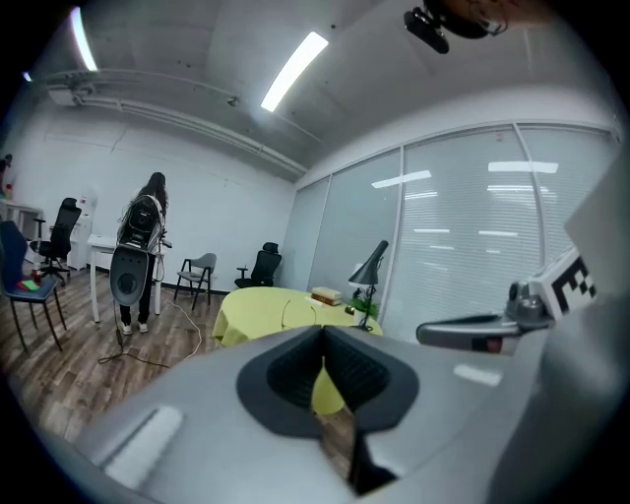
**Question:** From the camera, how far is the table at <259, 307>? No need to be exact.
**Answer:** Approx. 0.8 m.

**Question:** From the camera, how far is point <337, 114>? No need to be exact.
**Answer:** Approx. 2.1 m.

**Question:** From the camera, how far is point <435, 276>? No need to be exact.
**Answer:** Approx. 0.9 m.

**Question:** From the camera, how far is point <238, 300>? No need to be exact.
**Answer:** Approx. 0.8 m.

